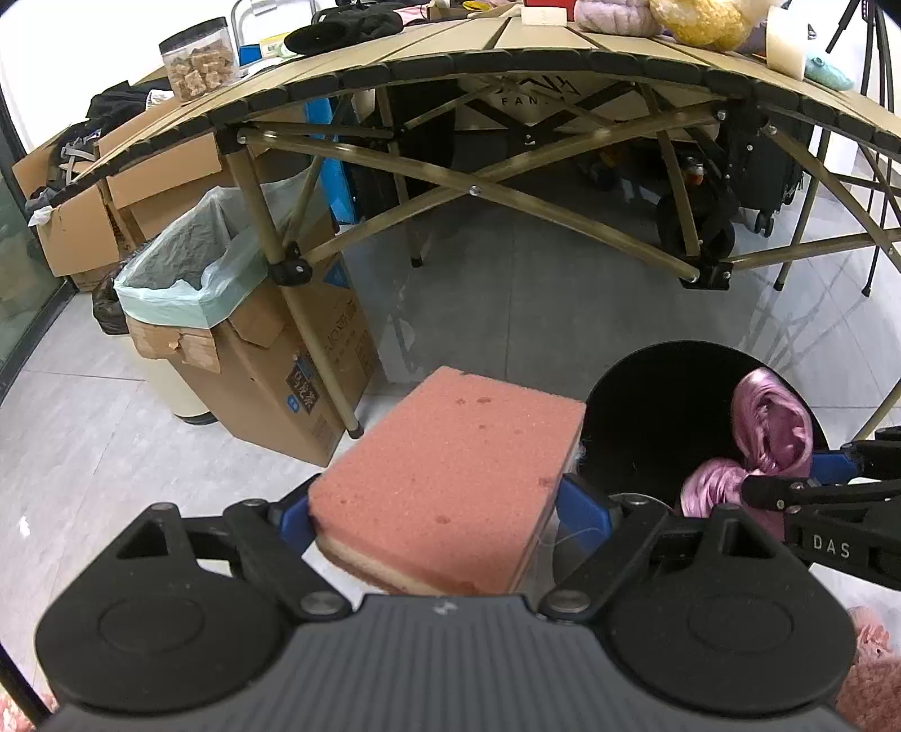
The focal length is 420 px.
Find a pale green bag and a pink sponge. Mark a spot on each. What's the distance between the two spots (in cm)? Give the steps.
Pale green bag: at (192, 265), depth ~ 50.9 cm
Pink sponge: at (451, 479), depth ~ 12.7 cm
Offset in the image plane ~ 41.5 cm
Depth offset = 50.9 - 12.7 = 38.2 cm
Straight-line distance = sqrt(offset in the image plane**2 + depth offset**2) = sqrt(41.5**2 + 38.2**2) = 56.4 cm
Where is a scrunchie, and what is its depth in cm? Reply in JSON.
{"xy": [772, 440], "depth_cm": 17.7}
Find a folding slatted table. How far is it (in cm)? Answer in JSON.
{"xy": [507, 62], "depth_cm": 15.7}
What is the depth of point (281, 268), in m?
0.38
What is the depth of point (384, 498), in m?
0.12
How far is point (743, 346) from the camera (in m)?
0.64
